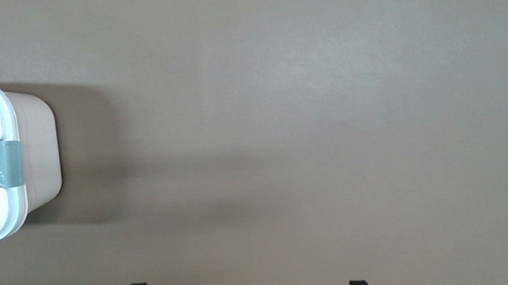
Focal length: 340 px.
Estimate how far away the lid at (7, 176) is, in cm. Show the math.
Real span ≈ 17.4 cm
Opposite edges: (7, 99), (7, 235)
Span in the image = 235 − 99 = 136 px
Depth = focal length × real span / span in the image = 340 × 17.4 / 136 = 43.5 cm
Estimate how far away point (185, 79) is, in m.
0.588
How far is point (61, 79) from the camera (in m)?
0.590
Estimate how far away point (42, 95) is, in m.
0.595
